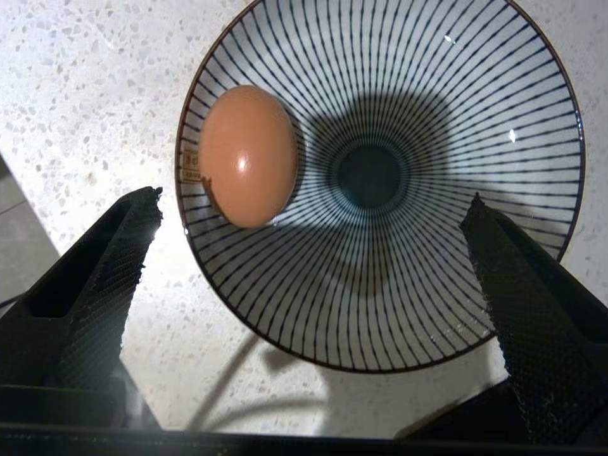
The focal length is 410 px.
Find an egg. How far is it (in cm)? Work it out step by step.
Position in the image: (248, 155)
Opposite edges: (247, 85), (247, 228)
Apparent size = 228 - 85 = 143 px
Real size ≈ 5.4 cm
Distance from the camera = focal length * real size / apparent size = 410 * 5.4 / 143 = 15.5 cm
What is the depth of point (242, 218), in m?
0.159
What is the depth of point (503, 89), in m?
0.188
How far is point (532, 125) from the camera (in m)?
0.188
